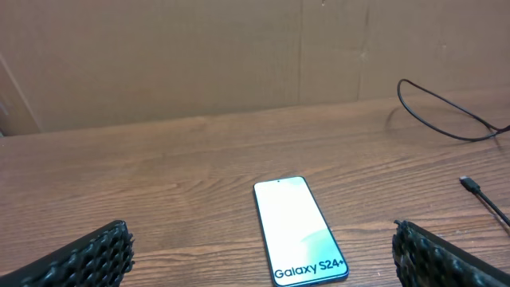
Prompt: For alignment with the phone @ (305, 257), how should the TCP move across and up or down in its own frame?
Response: 5 cm right and 15 cm down

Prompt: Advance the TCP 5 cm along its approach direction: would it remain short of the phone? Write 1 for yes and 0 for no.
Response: 1

